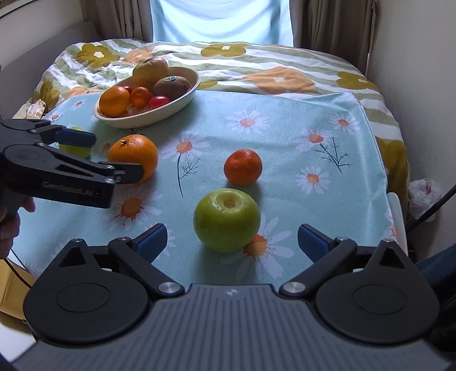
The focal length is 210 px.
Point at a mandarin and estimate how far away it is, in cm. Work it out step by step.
Location: (243, 167)
Opposite edges: (223, 167), (262, 167)
Size in the image = 262 - 223 = 39 px
Real size ≈ 3.9 cm
Depth = focal length · real size / size in the image = 210 · 3.9 / 39 = 21.0 cm
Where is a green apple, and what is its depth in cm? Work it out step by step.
Location: (227, 221)
Opposite edges: (193, 220), (260, 220)
Size in the image = 260 - 193 = 67 px
Real size ≈ 5.0 cm
Depth = focal length · real size / size in the image = 210 · 5.0 / 67 = 15.7 cm
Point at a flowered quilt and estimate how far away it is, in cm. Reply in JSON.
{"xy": [285, 74], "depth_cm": 79.3}
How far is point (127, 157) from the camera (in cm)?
20.1
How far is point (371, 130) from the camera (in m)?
0.254
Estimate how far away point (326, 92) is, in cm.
70.5
